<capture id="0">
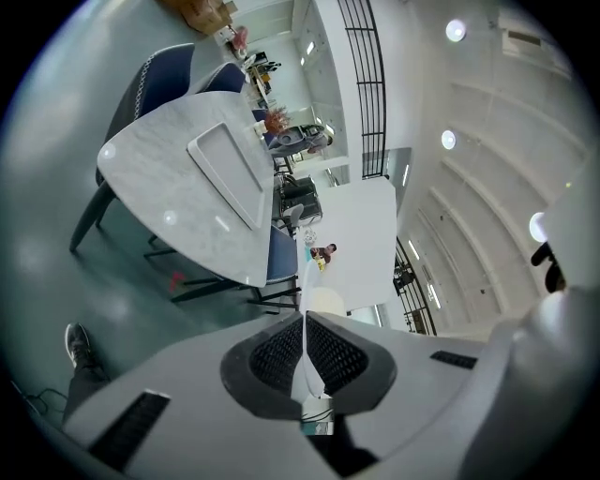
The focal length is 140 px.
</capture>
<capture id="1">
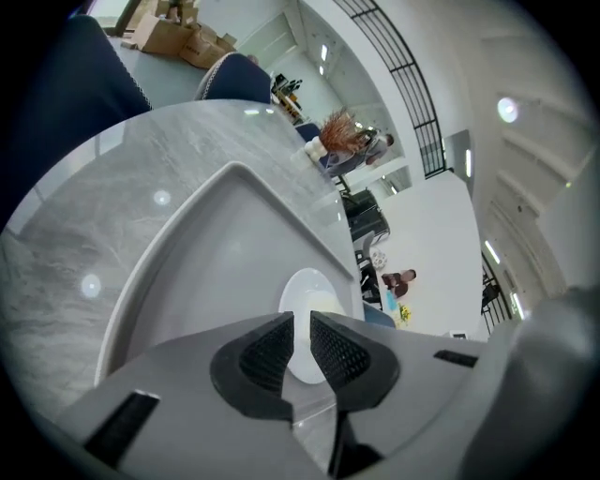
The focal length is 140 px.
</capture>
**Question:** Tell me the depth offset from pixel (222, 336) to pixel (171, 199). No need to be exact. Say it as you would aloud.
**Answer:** four centimetres

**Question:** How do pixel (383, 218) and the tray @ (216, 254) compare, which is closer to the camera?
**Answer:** the tray @ (216, 254)

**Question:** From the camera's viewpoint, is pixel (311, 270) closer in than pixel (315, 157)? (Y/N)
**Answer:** Y

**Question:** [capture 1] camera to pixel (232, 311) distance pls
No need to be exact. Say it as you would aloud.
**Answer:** eleven centimetres

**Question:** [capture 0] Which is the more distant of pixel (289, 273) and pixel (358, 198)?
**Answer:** pixel (358, 198)

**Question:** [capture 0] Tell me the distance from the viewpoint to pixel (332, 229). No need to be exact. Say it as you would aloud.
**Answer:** three hundred fifty centimetres

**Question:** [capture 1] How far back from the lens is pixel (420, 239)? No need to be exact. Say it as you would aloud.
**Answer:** two hundred forty-three centimetres

